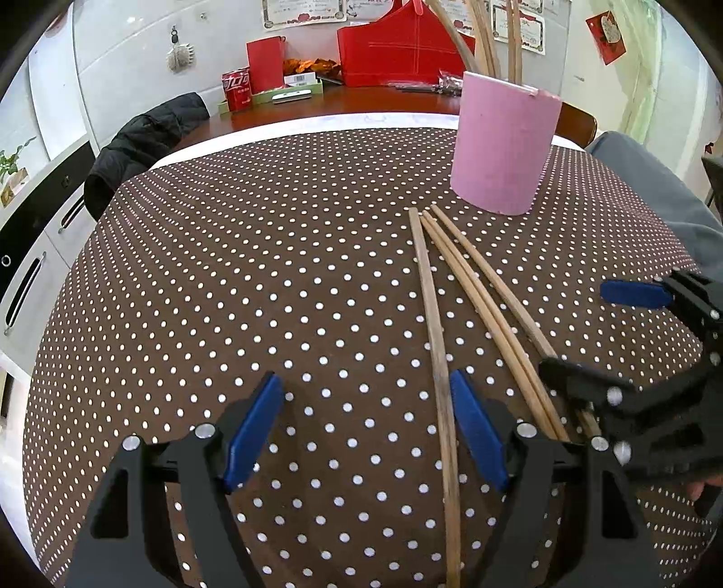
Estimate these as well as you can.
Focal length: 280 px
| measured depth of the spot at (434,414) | 4 inches. |
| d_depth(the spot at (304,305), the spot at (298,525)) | 3 inches. |
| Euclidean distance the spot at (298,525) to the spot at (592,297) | 9 inches. |
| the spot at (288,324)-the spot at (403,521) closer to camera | The spot at (403,521). |
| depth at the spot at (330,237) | 7 inches. |
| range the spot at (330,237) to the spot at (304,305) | 2 inches. |
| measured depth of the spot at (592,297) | 6 inches. |
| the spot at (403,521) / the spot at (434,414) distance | 2 inches. |
